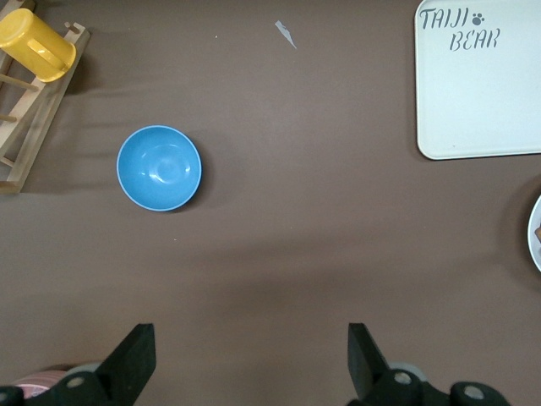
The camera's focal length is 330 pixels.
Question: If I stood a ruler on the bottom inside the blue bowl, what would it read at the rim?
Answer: 0.036 m.

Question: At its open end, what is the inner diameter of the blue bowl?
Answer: 0.119 m.

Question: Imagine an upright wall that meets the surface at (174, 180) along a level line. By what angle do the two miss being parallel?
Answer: 83 degrees.

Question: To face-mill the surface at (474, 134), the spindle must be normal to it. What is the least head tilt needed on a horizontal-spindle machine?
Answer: 89 degrees.

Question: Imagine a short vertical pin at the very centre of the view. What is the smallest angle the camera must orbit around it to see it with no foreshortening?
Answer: 85 degrees.

